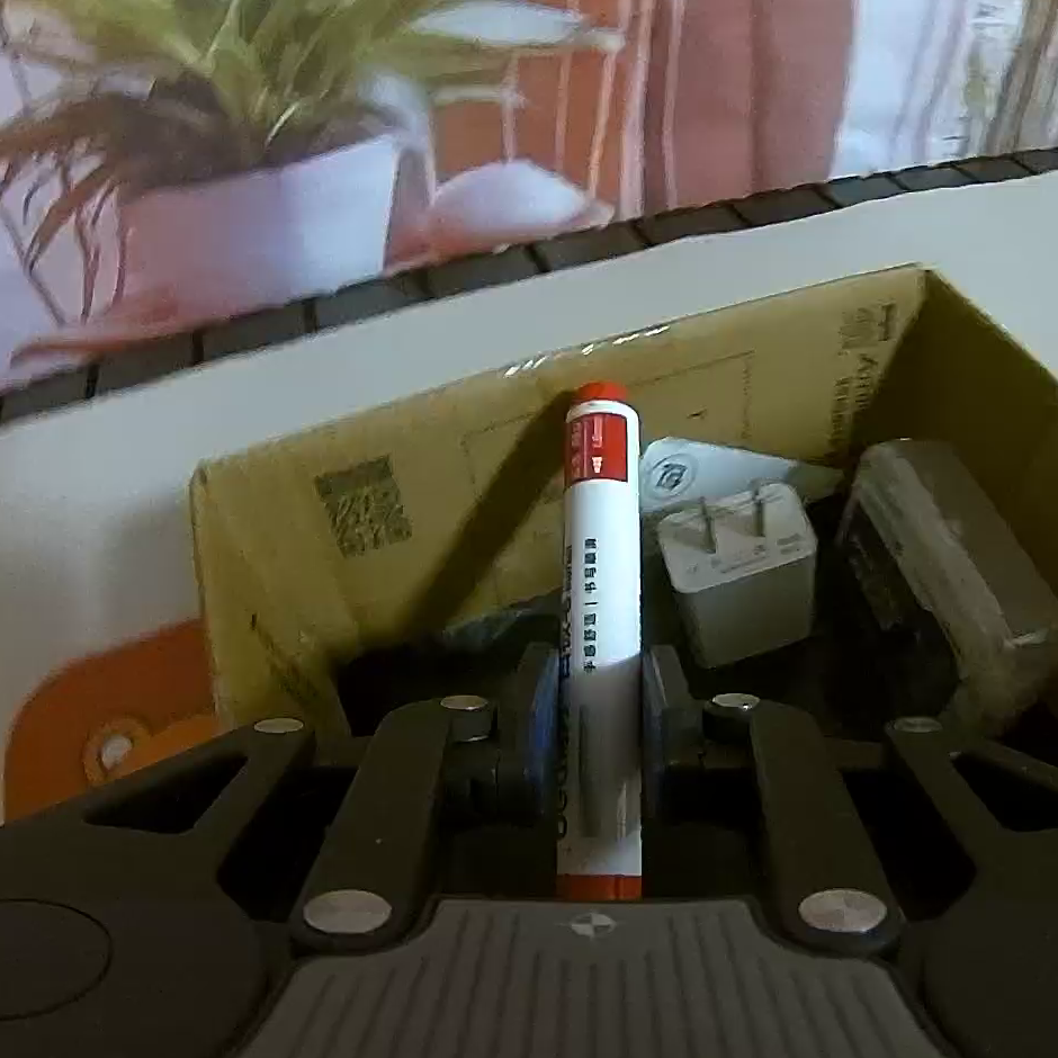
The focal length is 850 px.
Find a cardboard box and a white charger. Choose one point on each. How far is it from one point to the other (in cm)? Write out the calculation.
Cardboard box: pixel (411, 518), depth ~ 20.5 cm
White charger: pixel (742, 554), depth ~ 20.5 cm
Gap across the image ~ 8.2 cm
Depth gap = 20.5 - 20.5 = 0.0 cm
Distance = sqrt(gap across the image**2 + depth gap**2) = sqrt(8.2**2 + 0.0**2) = 8.2 cm
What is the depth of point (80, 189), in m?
0.339
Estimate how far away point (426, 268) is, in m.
0.435
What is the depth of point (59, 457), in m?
0.334
